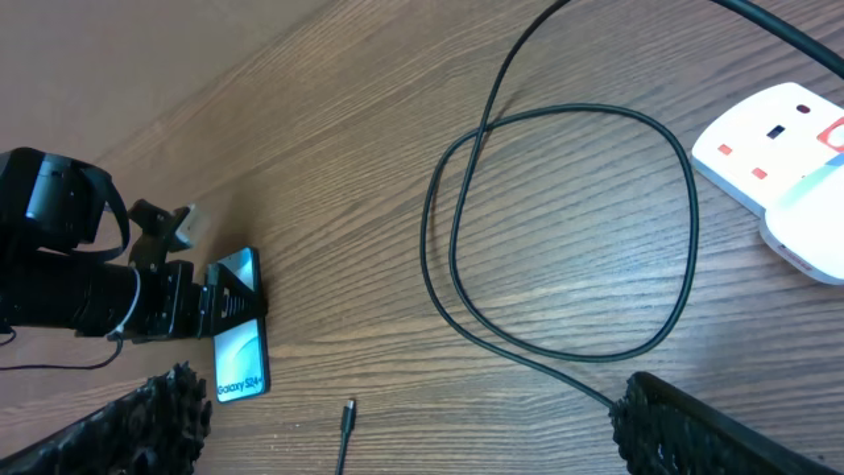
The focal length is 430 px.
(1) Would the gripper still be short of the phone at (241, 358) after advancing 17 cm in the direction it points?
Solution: Yes.
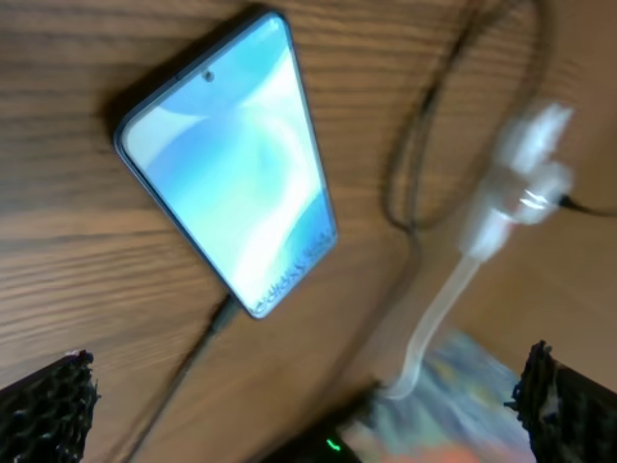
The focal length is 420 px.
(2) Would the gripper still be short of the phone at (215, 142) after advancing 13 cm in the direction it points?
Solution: No.
